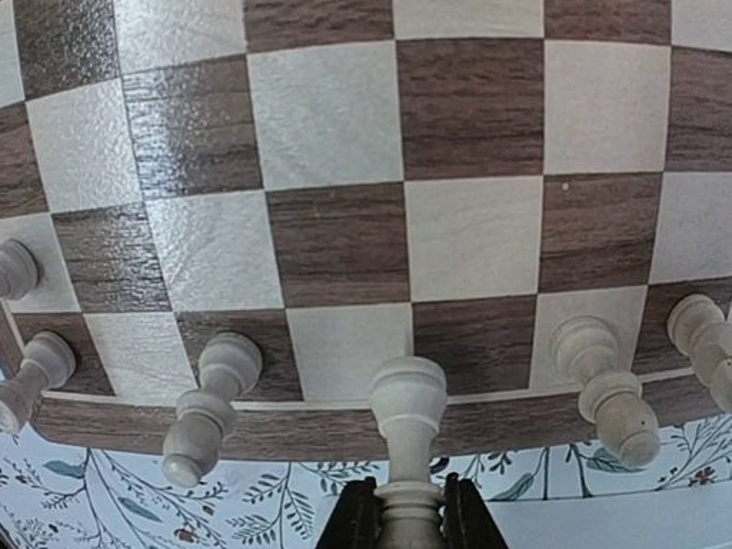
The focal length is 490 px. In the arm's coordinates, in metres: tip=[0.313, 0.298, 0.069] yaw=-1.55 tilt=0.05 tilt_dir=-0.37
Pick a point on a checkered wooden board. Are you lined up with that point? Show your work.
Checkered wooden board: at (352, 139)
Where the gripper would land: (405, 394)
Error right in the picture ≈ -0.010 m
Error up in the picture ≈ 0.067 m
Picture right, in the arm's axes = (cos(yaw), sin(yaw)) = (cos(-1.55), sin(-1.55)) = (0.021, -1.000)
Picture up, in the arm's axes = (-sin(yaw), cos(yaw)) = (1.000, 0.021)
Move = error right × picture right + error up × picture up = -0.010 × (0.021, -1.000) + 0.067 × (1.000, 0.021) = (0.067, 0.011) m
New position = tip + move = (0.313, 0.298) + (0.067, 0.011) = (0.380, 0.309) m
Length of the move = √(0.067² + 0.011²) = 0.068 m
Lined up (within 0.02 m)? 0.068 ≥ 0.02, so no
